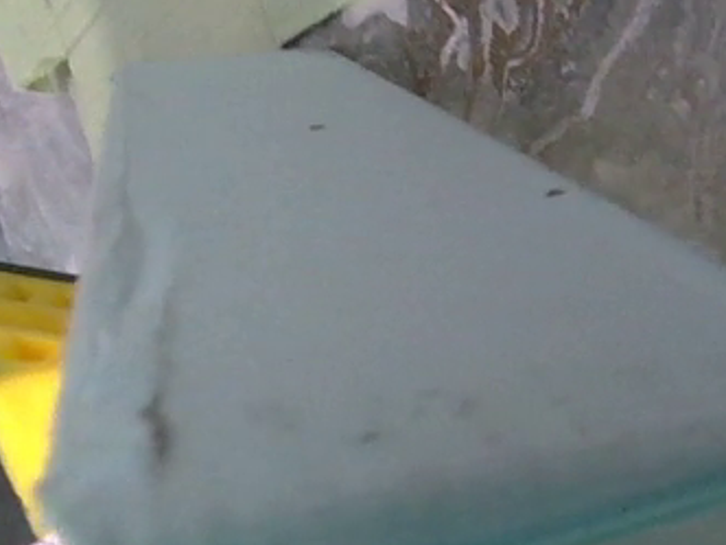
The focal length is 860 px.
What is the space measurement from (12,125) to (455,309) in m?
0.466

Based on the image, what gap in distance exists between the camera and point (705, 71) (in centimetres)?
9.9

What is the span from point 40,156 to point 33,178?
0.118 feet

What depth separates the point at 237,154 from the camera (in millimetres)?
114

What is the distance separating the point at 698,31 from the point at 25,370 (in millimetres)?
127

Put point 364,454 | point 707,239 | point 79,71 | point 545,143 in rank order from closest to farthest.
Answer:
1. point 364,454
2. point 707,239
3. point 545,143
4. point 79,71

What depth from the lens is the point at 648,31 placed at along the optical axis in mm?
105

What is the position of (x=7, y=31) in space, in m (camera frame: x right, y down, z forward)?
(-0.128, -0.086, 0.324)

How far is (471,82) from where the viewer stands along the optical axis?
13.7cm

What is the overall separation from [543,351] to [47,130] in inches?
15.24

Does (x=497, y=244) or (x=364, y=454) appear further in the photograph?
(x=497, y=244)

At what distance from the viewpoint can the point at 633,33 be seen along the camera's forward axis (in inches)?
4.23

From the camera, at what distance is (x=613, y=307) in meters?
0.071

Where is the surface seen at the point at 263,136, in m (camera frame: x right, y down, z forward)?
(-0.013, -0.018, 0.120)

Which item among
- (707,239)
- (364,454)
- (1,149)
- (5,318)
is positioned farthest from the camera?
(1,149)

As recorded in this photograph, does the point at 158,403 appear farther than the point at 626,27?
No

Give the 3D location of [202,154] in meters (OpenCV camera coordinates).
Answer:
(-0.021, -0.015, 0.115)

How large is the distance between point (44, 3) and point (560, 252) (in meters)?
0.277

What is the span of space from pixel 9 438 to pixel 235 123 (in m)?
0.077

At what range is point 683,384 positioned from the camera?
0.060 metres

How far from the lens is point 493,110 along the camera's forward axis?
0.440 feet

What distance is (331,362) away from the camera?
6.6cm
